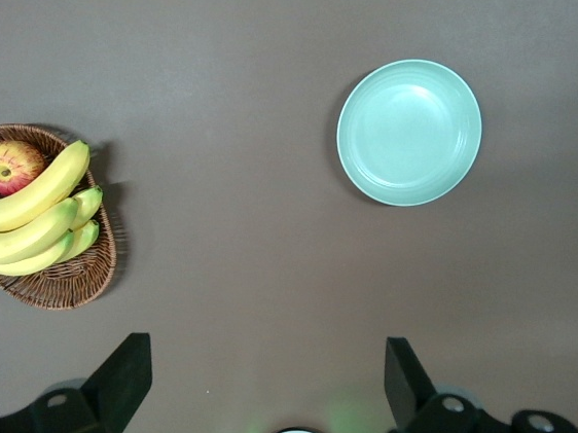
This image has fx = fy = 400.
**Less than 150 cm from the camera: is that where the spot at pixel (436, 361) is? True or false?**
True.

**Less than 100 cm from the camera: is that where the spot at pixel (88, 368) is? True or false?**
True.

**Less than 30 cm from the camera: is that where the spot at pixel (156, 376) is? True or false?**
False.

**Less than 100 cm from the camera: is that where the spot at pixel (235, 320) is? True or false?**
True.

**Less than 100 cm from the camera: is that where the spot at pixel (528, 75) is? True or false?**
True.

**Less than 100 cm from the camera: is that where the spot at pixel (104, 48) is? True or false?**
True.

